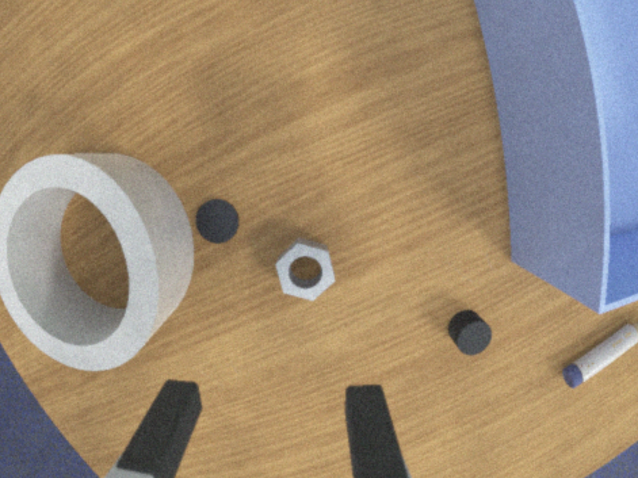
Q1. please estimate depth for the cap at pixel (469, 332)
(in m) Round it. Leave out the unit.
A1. 0.18

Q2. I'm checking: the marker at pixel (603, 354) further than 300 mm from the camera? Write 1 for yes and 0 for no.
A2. 0

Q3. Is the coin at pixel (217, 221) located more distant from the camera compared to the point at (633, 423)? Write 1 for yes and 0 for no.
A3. 0

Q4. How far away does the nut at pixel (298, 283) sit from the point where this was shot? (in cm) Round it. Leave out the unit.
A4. 18

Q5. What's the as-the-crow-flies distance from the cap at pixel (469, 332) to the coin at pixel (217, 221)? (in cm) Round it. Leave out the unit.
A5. 14

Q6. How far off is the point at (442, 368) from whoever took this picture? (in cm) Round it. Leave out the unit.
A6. 20

